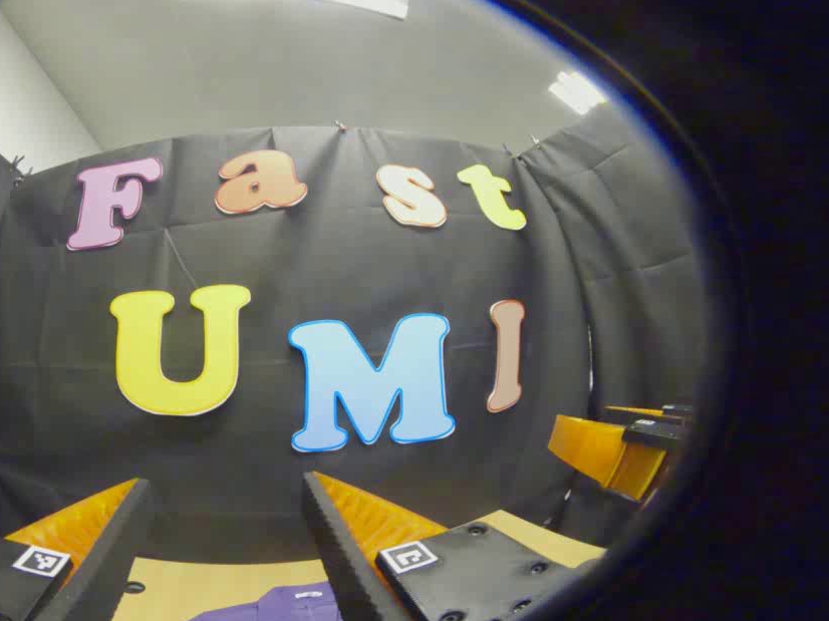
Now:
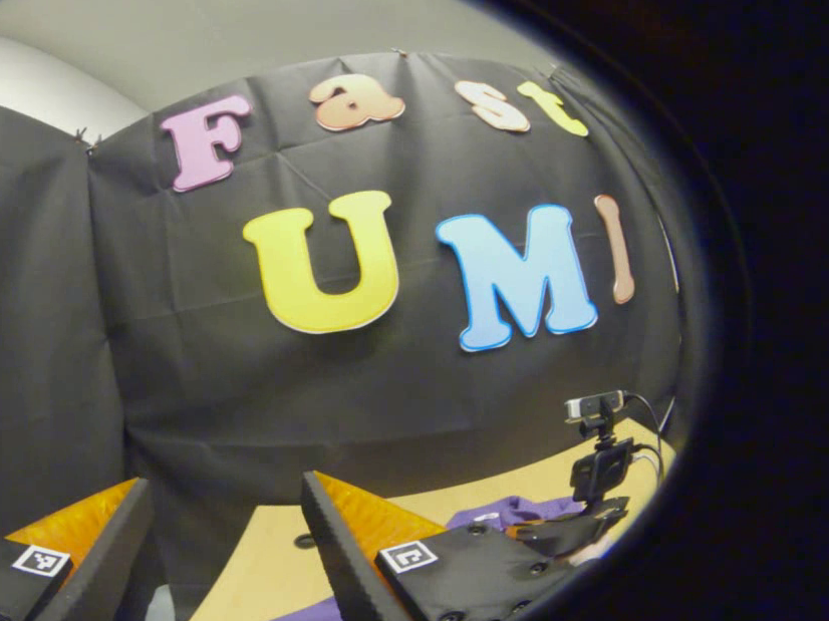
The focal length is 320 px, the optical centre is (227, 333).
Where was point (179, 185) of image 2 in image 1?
[71, 243]
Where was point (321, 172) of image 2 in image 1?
[198, 256]
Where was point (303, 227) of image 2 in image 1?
[163, 311]
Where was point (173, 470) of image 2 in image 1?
[27, 505]
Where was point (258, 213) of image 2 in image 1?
[128, 288]
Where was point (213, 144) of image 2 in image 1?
[113, 208]
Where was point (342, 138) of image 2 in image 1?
[231, 223]
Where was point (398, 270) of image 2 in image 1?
[240, 368]
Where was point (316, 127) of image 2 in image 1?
[212, 207]
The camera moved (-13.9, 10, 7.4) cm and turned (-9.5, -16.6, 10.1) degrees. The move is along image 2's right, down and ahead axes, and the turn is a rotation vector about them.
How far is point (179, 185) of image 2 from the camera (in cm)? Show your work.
Match in image 1: (71, 243)
Lens distortion: too large to triangulate
Estimated depth ~ 88.8 cm
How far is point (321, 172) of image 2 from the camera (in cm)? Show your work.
Match in image 1: (198, 256)
Lens distortion: too large to triangulate
Estimated depth ~ 71.9 cm
